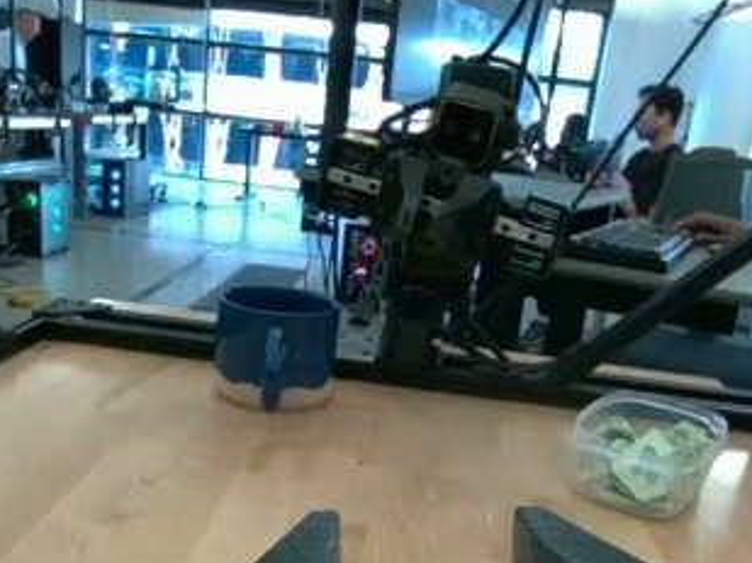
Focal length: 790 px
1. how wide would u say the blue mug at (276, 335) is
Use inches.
About 3.8 in.
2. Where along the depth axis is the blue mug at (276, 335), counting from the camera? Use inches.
About 24.5 in.
